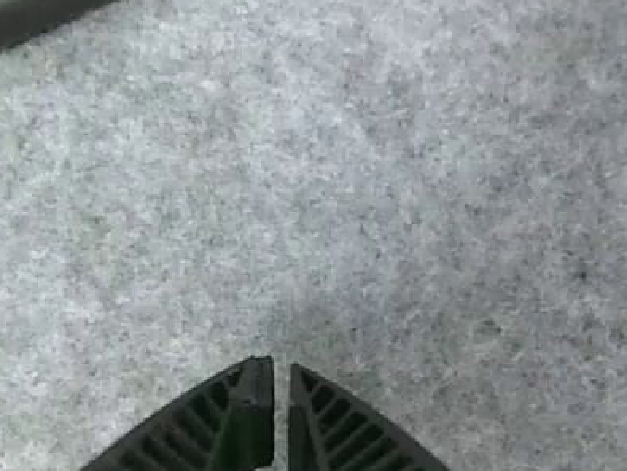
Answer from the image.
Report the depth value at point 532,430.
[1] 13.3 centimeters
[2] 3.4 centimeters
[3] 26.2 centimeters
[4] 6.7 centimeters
[1] 13.3 centimeters

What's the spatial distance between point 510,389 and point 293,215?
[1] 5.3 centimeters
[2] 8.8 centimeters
[1] 5.3 centimeters

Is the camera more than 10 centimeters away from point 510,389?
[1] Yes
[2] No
[1] Yes

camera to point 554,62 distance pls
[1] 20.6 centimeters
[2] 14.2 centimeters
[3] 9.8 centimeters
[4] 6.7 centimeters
[2] 14.2 centimeters

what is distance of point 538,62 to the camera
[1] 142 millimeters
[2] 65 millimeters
[1] 142 millimeters

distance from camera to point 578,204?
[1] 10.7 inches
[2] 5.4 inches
[2] 5.4 inches

